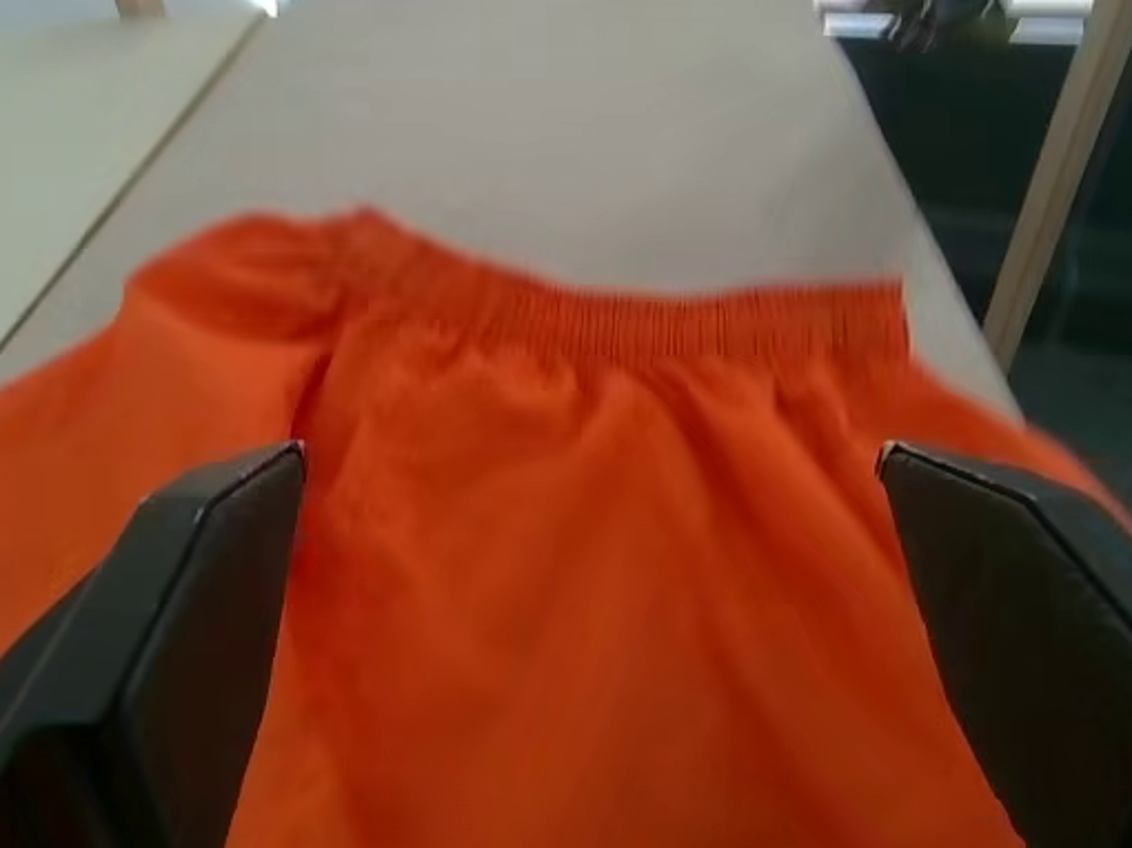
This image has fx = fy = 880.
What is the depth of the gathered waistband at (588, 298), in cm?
30.1
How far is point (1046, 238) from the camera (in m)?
0.76
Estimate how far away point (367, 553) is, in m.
0.23
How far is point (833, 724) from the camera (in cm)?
17.3
